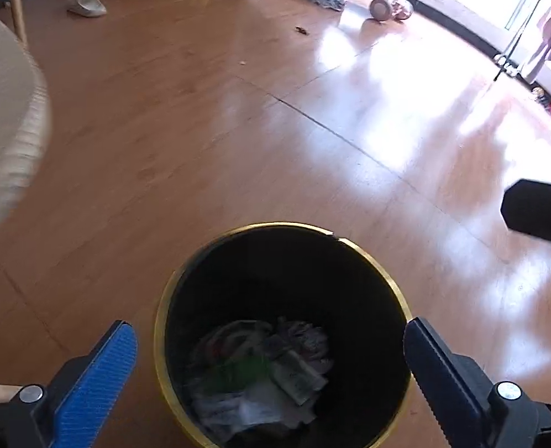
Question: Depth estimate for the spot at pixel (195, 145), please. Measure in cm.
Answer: Approximately 74.1 centimetres.

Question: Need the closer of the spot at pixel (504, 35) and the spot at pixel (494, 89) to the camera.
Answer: The spot at pixel (494, 89).

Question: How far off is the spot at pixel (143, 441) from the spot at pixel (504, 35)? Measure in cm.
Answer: Approximately 334.0 centimetres.

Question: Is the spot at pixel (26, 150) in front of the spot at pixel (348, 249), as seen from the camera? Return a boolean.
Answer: True

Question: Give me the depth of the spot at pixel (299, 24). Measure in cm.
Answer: Approximately 133.8 centimetres.

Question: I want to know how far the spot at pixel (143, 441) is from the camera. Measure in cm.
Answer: Approximately 39.1 centimetres.

